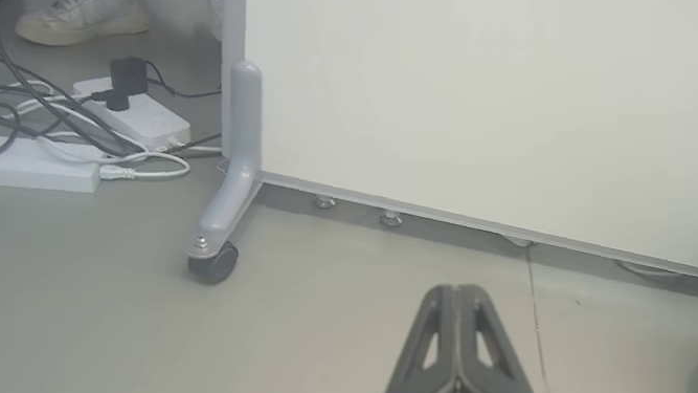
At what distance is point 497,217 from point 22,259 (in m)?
0.634

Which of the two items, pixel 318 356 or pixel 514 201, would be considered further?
pixel 514 201

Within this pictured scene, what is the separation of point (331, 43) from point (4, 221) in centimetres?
48.2

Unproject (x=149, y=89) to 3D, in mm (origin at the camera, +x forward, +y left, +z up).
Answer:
(1138, 391, 212)

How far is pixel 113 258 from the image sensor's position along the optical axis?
0.724 m

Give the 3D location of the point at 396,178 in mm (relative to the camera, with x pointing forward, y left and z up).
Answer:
(777, -70, 27)

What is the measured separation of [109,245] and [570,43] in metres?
0.652

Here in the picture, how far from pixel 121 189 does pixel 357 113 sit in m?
0.377

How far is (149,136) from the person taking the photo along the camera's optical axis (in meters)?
0.937

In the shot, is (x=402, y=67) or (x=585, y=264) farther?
(x=585, y=264)

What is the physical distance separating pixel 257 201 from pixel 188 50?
61.5 centimetres

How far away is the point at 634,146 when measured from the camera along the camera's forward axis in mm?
678

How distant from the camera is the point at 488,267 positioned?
0.798 meters

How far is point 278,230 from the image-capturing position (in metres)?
0.809

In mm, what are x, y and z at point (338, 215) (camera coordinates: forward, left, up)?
(858, 16, -31)

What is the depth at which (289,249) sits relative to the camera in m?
0.777

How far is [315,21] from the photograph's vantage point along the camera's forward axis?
65.5cm

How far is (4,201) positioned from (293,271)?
1.296 feet

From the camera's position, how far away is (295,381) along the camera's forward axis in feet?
1.965

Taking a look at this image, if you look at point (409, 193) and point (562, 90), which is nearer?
point (562, 90)

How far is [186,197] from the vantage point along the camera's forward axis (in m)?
0.846
